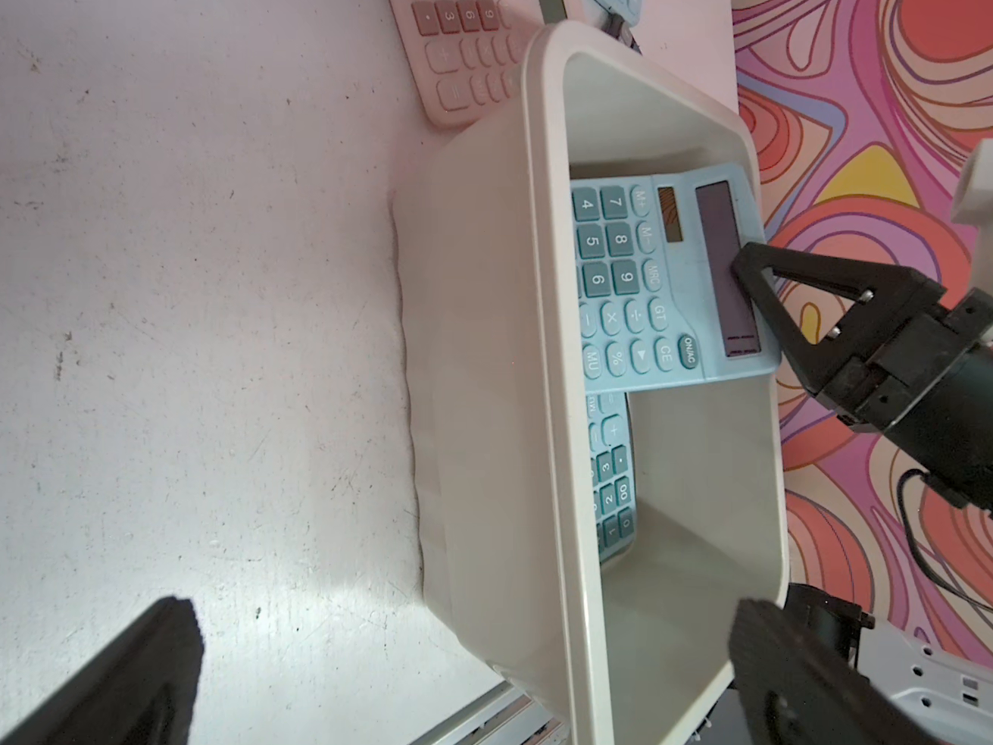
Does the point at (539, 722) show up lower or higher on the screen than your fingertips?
lower
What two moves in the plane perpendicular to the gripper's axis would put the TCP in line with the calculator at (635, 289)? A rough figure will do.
right: 8 cm; down: 2 cm
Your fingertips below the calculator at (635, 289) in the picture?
yes
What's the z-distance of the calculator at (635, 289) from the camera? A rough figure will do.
approx. 30 cm
